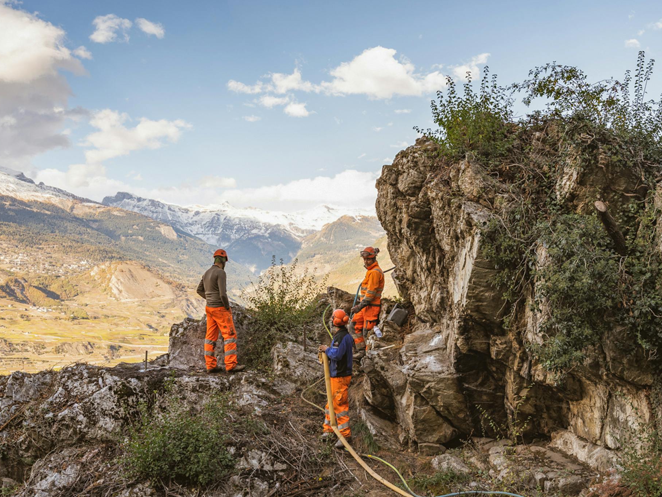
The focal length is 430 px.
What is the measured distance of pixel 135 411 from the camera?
8.61 metres

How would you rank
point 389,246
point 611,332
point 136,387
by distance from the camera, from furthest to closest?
point 389,246
point 136,387
point 611,332

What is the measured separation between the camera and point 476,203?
8.19 m

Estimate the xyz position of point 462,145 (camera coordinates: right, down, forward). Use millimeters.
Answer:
(2802, -2187, 9177)

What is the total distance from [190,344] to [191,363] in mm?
589

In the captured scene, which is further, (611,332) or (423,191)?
(423,191)

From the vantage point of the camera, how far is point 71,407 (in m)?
8.55

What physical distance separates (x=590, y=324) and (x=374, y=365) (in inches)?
168

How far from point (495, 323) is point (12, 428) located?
965 centimetres

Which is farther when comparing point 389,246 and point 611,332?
point 389,246

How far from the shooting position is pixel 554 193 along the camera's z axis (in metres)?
7.55

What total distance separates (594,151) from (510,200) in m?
1.52

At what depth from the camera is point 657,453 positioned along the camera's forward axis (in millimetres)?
5520

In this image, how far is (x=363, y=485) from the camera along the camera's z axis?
23.9ft

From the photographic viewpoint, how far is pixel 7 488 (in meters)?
7.99

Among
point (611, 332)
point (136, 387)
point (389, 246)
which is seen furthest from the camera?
point (389, 246)

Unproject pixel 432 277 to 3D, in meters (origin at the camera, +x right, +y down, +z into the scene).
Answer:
(2.27, 0.66, 9.59)

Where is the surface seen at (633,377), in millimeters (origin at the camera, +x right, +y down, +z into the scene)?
(4273, 1821, 6063)

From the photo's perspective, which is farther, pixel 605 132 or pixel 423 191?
pixel 423 191

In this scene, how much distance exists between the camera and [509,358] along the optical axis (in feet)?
24.9

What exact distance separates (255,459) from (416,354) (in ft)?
11.7

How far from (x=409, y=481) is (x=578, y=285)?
4202 millimetres

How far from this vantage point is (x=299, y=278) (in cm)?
1424
